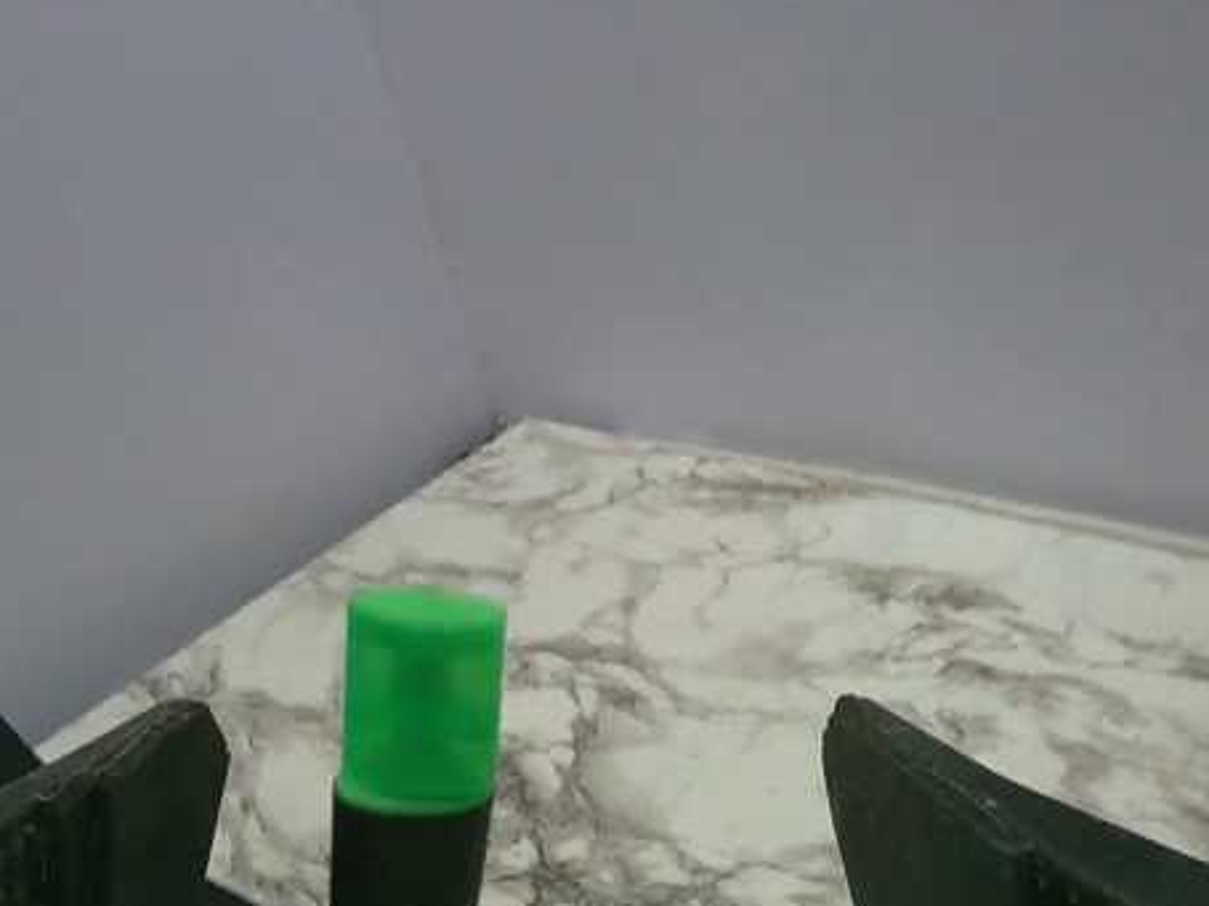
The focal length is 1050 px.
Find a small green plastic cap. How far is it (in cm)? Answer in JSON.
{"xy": [423, 670], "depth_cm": 16.2}
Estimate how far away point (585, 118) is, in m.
0.645
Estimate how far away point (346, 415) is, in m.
0.789
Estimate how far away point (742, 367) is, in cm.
67.1
